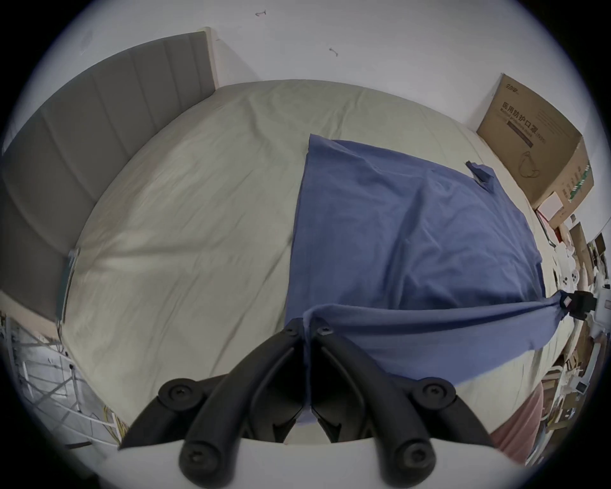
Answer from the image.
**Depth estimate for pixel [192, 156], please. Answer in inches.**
11.1

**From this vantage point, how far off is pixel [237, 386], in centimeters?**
4.8

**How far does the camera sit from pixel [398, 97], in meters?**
0.586

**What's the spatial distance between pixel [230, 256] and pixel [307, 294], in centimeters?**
9.3

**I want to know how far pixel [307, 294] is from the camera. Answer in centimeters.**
16.8

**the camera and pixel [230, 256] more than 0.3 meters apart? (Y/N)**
N

